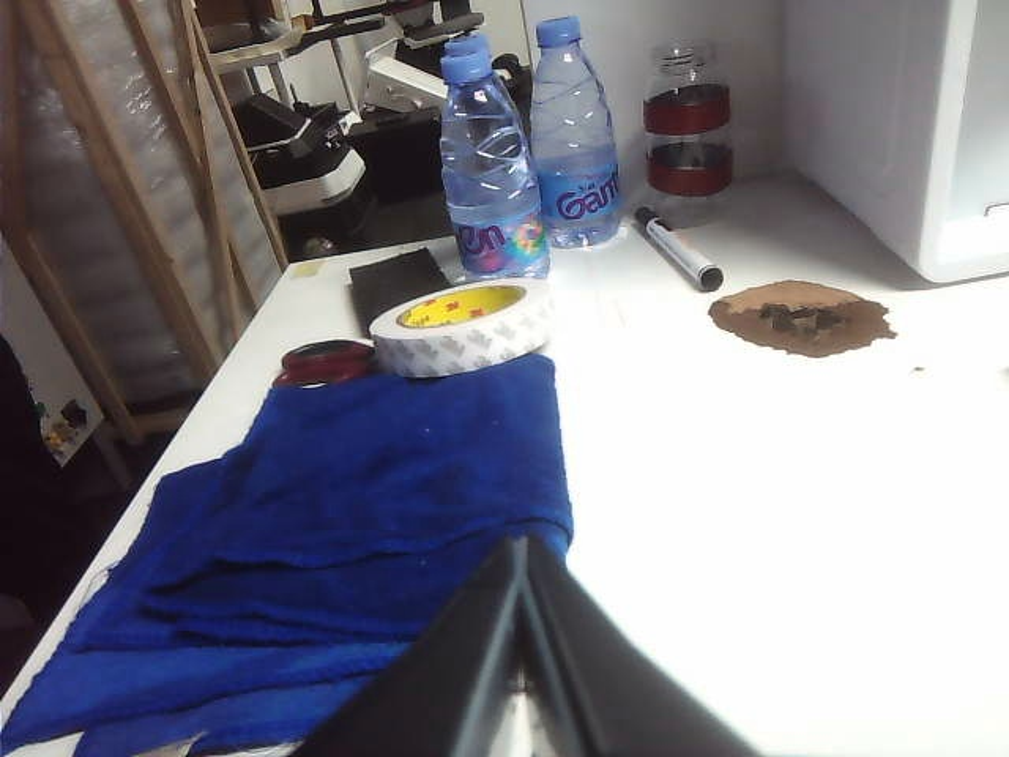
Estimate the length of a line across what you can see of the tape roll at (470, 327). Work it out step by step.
Physical span ≈ 11.3 cm
Opposite edges: (375, 351), (551, 307)
Span in pixels = sqrt((551 - 375)^2 + (351 - 307)^2) = 181 px
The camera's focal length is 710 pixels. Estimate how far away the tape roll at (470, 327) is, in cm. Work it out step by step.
Distance from the camera = focal length * physical span / span in pixels = 710 * 11.3 / 181 = 44.3 cm
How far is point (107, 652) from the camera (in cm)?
33.6
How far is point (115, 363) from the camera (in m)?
1.414
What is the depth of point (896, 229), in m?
0.456
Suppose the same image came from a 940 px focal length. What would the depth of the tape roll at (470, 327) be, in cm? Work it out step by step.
Distance from the camera = focal length * physical span / span in pixels = 940 * 11.3 / 181 = 58.7 cm
